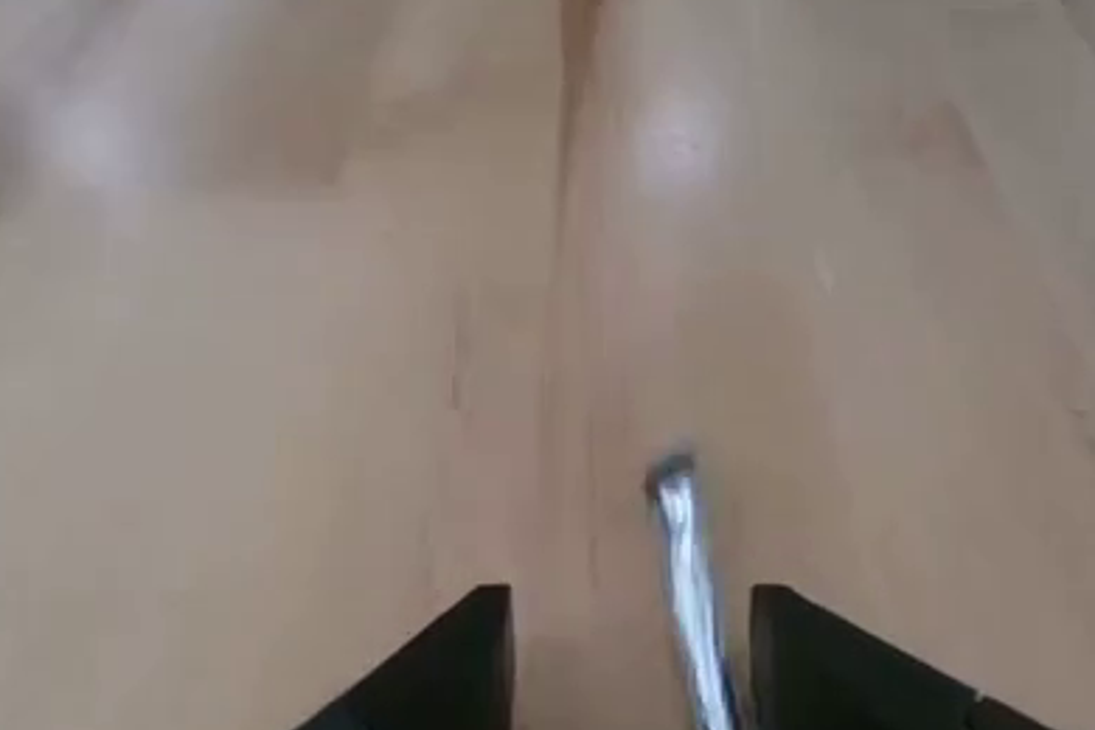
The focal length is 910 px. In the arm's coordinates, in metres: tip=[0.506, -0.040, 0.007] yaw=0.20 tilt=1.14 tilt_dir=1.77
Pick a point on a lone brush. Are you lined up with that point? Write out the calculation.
Lone brush: pixel (692, 605)
Where the gripper would land if lowered vertically: (631, 675)
Gap right in the image ≈ 0.008 m
Gap up in the image ≈ 0.011 m
Image right, in the arm's axes = (cos(yaw), sin(yaw)) = (cos(0.20), sin(0.20)) = (0.980, 0.199)
Image up, in the arm's axes = (-sin(yaw), cos(yaw)) = (-0.199, 0.980)
Move = gap right × image right + gap up × image up = 0.008 × (0.980, 0.199) + 0.011 × (-0.199, 0.980) = (0.006, 0.012) m
Goal = tip + move = (0.506, -0.040) + (0.006, 0.012) = (0.512, -0.028) m
Distance to move = √(0.006² + 0.012²) = 0.013 m
Lined up (within 0.02 m)? 0.013 < 0.02, so yes
